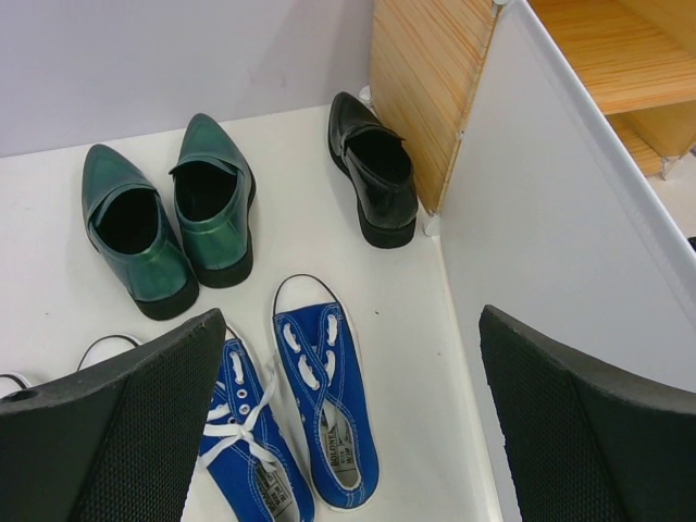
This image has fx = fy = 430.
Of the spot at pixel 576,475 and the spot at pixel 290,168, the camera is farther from the spot at pixel 290,168.
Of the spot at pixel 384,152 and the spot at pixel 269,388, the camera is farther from the spot at pixel 384,152.
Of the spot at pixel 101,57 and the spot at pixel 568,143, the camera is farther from the spot at pixel 101,57.
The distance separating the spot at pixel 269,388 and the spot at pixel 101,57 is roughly 51.9cm.
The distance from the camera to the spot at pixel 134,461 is 8.8cm.
